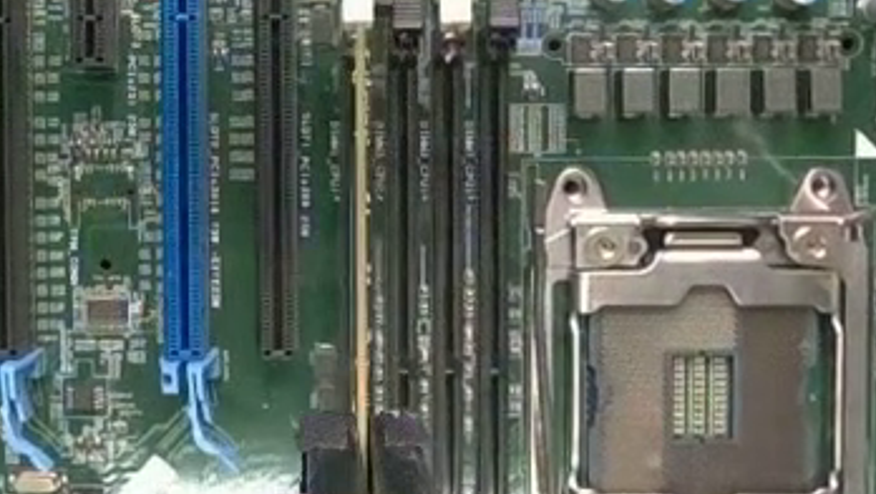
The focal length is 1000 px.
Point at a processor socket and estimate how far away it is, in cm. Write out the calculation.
Location: (706, 399)
Edge pixels: (532, 372), (867, 375)
Size in pixels = sqrt((867 - 532)^2 + (375 - 372)^2) = 335 px
Real size ≈ 7.7 cm
Depth = focal length * real size / size in pixels = 1000 * 7.7 / 335 = 23.0 cm
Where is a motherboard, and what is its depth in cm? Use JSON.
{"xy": [346, 91], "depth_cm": 22.5}
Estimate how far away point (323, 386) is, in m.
0.23
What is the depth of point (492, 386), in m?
0.23
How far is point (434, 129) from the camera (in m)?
0.23
